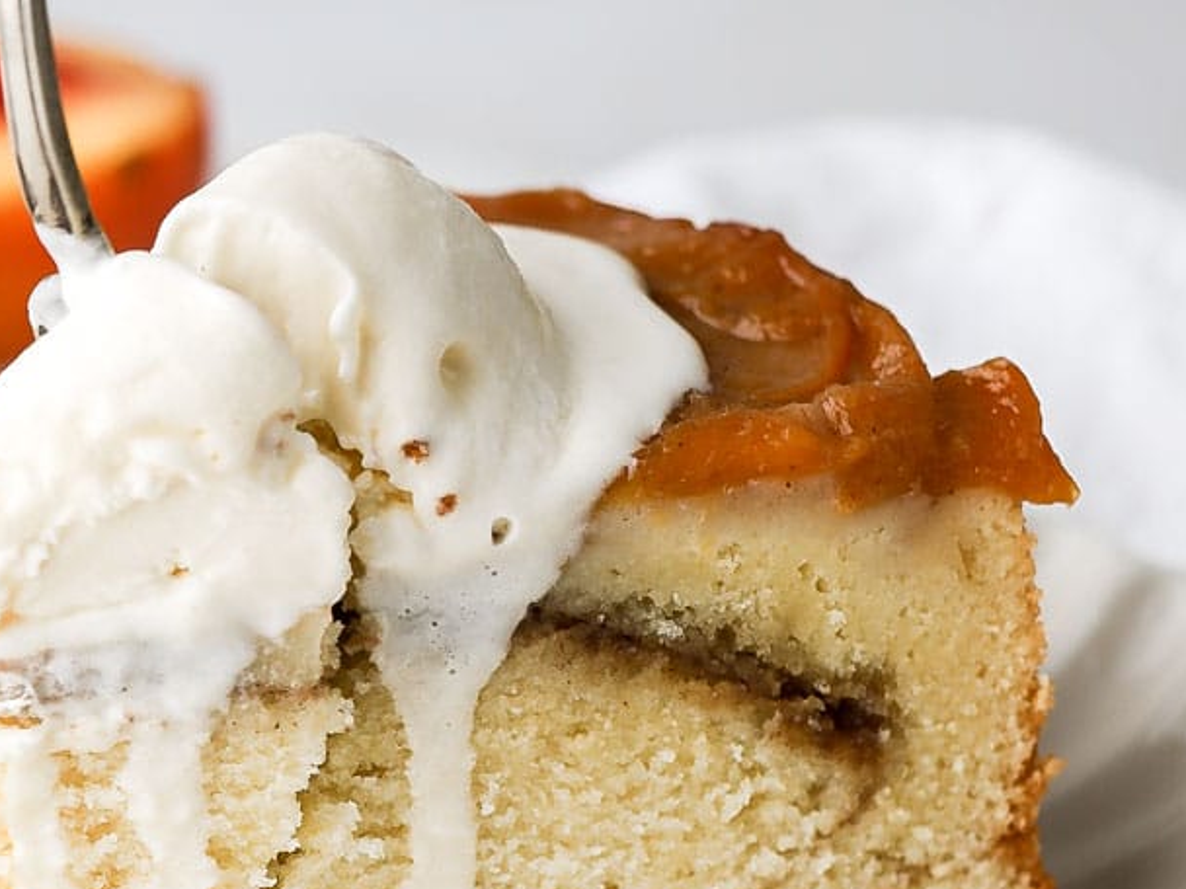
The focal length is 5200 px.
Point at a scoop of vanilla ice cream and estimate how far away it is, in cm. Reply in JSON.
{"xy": [437, 375], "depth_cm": 42.8}
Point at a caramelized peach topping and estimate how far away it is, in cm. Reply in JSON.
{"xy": [800, 375], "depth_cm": 44.8}
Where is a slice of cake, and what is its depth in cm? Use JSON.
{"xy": [459, 657], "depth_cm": 43.9}
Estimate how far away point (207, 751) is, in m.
0.43
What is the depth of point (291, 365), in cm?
42.2
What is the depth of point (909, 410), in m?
0.44
